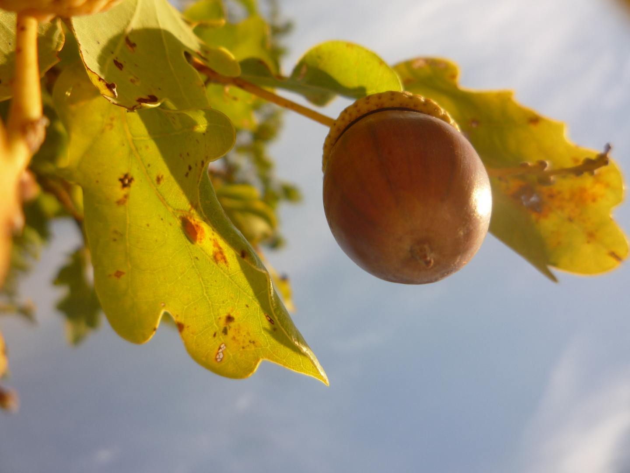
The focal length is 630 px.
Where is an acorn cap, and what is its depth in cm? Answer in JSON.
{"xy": [380, 105], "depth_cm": 7.2}
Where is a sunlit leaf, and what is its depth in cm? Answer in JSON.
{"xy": [172, 234], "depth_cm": 6.9}
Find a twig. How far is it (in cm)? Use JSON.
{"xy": [260, 93], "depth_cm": 8.1}
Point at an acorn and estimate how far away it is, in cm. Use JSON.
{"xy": [404, 188], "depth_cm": 5.8}
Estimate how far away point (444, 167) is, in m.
0.06
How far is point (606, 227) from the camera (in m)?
0.08
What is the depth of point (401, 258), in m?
0.06
